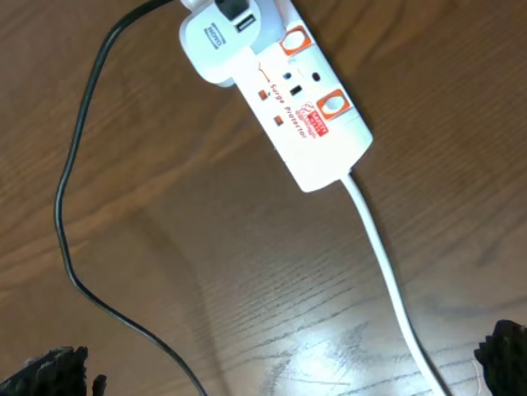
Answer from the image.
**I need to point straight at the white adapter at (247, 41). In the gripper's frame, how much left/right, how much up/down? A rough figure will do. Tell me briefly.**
You'd move 2cm to the left and 7cm up.

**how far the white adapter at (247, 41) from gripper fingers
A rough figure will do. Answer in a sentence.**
The gap from the gripper tips to the white adapter at (247, 41) is around 23cm.

